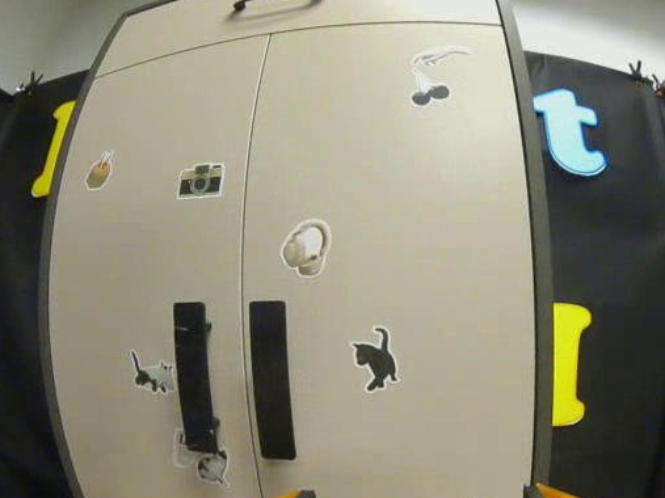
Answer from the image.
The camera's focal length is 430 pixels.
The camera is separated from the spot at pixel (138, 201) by 16.3 inches.
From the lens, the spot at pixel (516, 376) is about 12.2 inches away.
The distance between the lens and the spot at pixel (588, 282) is 31.6 inches.
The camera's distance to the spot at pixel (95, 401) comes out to 15.2 inches.
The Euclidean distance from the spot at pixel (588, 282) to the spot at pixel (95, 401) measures 37.0 inches.
